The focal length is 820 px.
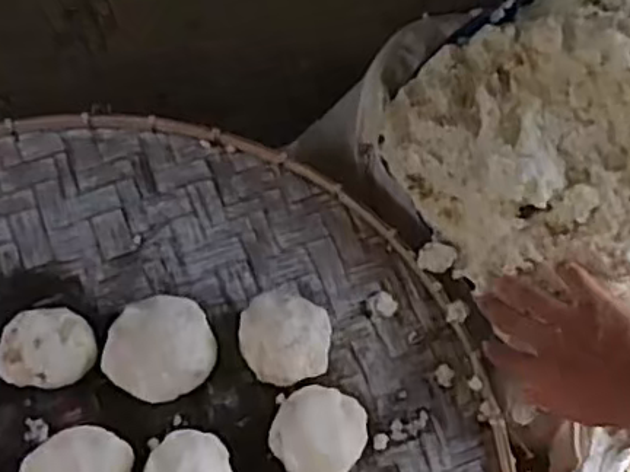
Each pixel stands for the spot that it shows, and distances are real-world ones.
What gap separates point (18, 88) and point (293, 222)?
367 mm

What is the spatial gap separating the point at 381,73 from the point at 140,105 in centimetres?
27.3

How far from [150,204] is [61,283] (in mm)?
103

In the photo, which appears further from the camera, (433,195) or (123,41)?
(123,41)

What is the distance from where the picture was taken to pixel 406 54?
2.504 feet

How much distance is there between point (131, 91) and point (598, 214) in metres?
0.490

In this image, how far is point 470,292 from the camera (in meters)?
0.707

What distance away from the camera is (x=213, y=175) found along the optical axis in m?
0.762

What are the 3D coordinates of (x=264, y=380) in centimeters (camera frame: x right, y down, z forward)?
(-4.0, 11.5, 65.0)

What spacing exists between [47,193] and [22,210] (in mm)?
26

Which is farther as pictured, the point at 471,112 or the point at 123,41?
the point at 123,41

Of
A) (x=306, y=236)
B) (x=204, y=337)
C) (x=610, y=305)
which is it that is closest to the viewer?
(x=610, y=305)

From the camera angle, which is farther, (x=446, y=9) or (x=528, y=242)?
(x=446, y=9)

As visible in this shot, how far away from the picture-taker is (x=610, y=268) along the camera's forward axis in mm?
641

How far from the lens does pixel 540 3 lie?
0.704 metres

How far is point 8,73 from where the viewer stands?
881 millimetres

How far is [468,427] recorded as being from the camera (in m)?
0.680

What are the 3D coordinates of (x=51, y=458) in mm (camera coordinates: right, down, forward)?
(-195, 165, 614)

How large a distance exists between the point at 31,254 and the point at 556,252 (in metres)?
0.453

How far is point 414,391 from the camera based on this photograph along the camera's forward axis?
68.3 centimetres

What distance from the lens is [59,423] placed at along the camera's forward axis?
2.204 ft

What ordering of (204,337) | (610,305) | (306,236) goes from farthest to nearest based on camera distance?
(306,236) > (204,337) > (610,305)

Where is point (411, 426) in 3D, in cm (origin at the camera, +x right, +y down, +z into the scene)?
(8.0, 15.8, 67.4)
